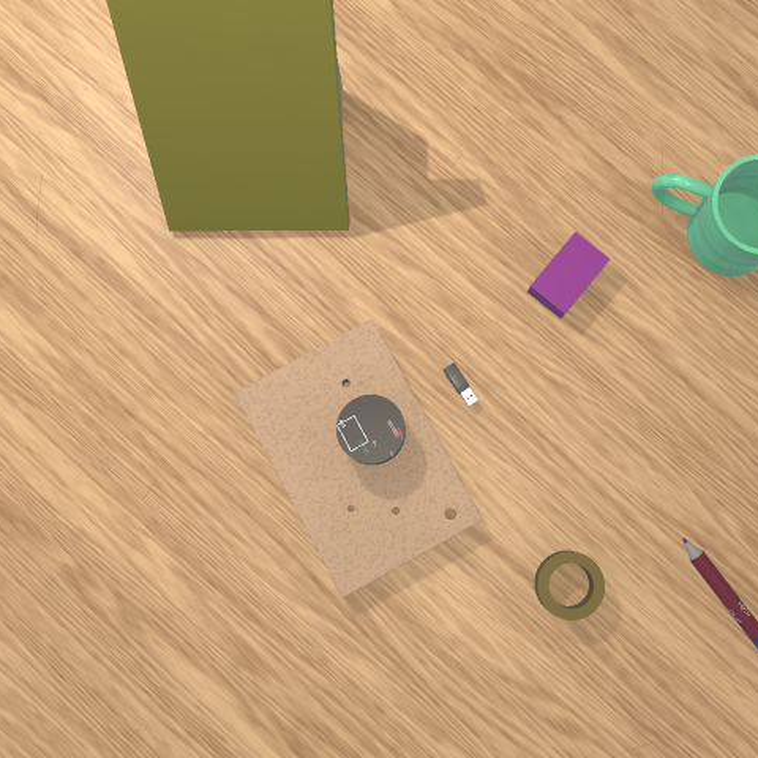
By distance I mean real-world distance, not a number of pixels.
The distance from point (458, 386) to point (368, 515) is 12 cm.
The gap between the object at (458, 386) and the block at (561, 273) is 8 cm.
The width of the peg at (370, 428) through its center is 5 cm.
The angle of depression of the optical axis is 82°.
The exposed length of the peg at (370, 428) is 3 cm.
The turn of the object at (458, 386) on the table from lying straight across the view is 57°.
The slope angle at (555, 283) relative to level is 0°.
